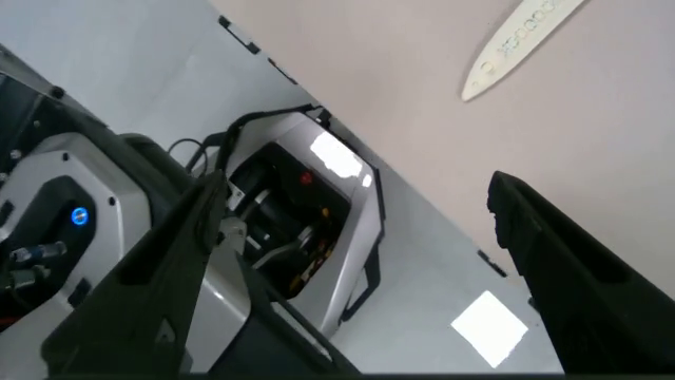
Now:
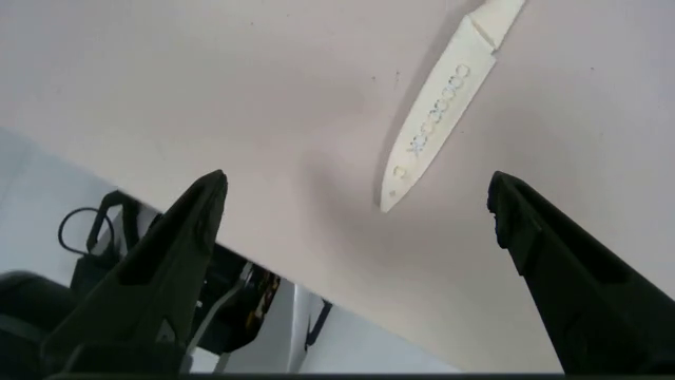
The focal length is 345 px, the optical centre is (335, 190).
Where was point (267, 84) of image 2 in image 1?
out of view
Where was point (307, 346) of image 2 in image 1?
[341, 321]
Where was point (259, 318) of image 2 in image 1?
[304, 281]
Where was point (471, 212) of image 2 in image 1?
[543, 98]
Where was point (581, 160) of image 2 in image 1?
[667, 69]
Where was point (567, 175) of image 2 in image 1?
[648, 81]
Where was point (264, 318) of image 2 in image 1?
[308, 281]
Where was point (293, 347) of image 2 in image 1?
[327, 316]
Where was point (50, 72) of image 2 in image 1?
out of view
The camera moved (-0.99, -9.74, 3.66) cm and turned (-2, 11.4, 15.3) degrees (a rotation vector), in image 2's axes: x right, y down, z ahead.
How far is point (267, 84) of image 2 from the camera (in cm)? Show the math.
In image 1: out of view, so can't triangulate
Estimated depth: about 16.9 cm
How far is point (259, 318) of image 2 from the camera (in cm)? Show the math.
In image 1: (304, 281)
Lens distortion: small
Corrected for the turn = (304, 281) rotated by (2, -11.4, -15.3) degrees = (259, 285)
Disparity in y = 285 - 318 = -33 px
Pixels from centre = 285 - 190 = 95 px
Depth = (focal length * move down - pixels from centre * move ahead) / disparity = (345 * (-9.74) - 95 * 3.66) / (-33) = (-3360.3 - 347.7) / (-33) = -3708 / (-33) = 112.4 cm
